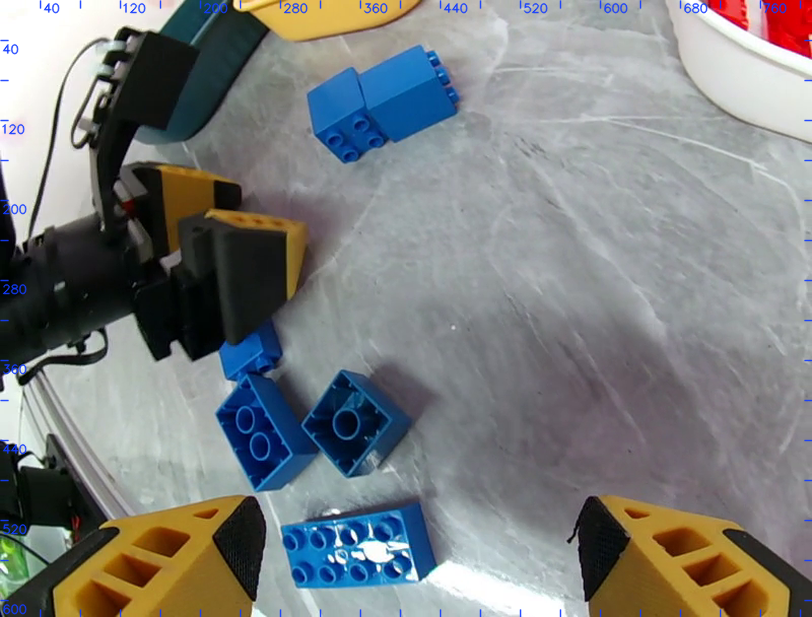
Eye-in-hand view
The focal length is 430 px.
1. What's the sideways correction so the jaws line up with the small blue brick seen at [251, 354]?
8.5cm to the left
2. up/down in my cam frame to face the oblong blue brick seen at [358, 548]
Down
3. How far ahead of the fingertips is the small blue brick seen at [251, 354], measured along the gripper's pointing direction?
11.4cm
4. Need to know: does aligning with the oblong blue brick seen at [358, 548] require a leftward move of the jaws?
Yes
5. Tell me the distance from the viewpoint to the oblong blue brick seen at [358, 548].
15.3cm
